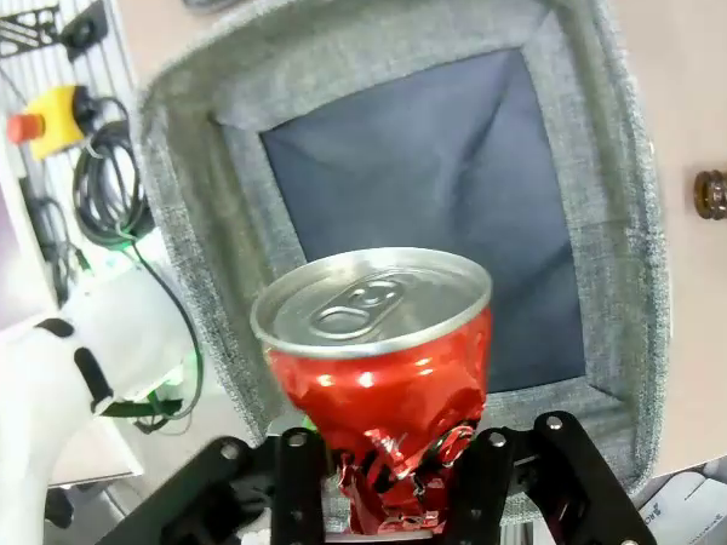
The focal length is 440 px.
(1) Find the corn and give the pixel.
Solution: corn not found
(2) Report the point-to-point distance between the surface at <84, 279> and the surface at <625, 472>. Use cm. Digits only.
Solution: 57.7
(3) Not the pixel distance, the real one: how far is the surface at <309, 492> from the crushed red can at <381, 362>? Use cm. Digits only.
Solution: 3.3
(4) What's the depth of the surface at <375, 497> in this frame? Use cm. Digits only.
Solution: 10.1
